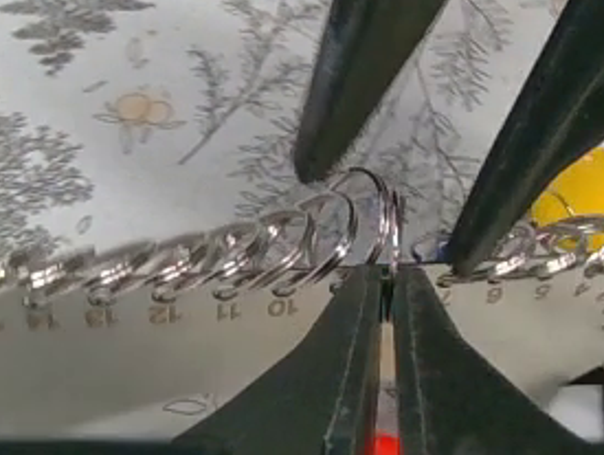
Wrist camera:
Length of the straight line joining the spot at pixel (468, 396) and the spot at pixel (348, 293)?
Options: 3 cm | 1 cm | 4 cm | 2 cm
4 cm
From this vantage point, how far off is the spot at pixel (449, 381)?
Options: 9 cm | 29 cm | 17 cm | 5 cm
9 cm
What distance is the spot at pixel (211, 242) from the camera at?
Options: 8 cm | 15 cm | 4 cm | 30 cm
15 cm
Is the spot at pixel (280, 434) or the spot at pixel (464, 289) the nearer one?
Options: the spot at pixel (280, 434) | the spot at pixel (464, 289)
the spot at pixel (280, 434)
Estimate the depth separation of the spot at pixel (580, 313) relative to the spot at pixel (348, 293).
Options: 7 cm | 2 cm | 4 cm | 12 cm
4 cm
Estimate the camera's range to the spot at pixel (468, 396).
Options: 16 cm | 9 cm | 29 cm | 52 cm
9 cm
